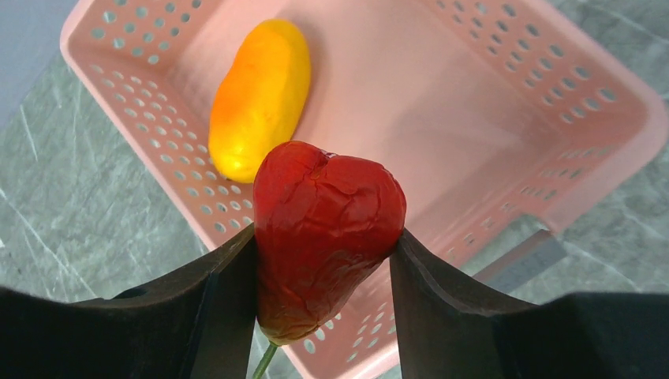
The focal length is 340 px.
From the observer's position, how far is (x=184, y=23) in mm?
275

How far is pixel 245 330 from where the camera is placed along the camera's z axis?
11.0 cm

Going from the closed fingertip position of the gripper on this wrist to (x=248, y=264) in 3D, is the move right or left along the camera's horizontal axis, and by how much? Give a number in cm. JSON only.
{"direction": "left", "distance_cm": 2.5}

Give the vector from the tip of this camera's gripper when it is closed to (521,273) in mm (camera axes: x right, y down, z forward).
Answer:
(88, 20, 5)

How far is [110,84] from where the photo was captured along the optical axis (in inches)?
9.26

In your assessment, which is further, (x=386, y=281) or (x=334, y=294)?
(x=386, y=281)

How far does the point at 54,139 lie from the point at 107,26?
18.6cm

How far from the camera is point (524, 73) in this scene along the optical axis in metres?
0.199

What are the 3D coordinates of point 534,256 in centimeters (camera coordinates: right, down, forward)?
(8.7, 3.1, 15.3)

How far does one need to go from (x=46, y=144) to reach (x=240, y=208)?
10.61 inches

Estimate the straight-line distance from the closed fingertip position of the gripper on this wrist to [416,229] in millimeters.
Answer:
113

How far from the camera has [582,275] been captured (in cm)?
21.8

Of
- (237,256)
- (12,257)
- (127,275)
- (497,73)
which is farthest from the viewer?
(12,257)

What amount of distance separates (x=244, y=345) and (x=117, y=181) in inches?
11.50

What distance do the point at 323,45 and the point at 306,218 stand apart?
0.638ft

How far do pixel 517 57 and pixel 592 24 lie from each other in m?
0.071

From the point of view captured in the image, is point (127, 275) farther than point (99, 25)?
Yes

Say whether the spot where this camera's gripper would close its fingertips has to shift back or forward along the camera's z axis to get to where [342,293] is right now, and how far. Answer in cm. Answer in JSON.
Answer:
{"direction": "back", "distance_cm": 2.7}

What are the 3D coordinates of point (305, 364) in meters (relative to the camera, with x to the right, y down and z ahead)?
(-0.019, 0.095, 0.184)

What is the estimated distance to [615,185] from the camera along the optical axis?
141 millimetres

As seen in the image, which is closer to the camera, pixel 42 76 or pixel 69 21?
pixel 69 21

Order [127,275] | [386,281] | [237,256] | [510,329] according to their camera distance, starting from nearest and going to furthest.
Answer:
[510,329], [237,256], [386,281], [127,275]

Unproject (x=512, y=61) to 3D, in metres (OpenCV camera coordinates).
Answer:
(0.101, -0.075, 0.200)

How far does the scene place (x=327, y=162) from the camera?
11.4cm

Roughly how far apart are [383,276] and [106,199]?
279 mm

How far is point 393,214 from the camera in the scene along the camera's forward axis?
0.115 meters

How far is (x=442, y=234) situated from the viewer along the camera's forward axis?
239 millimetres
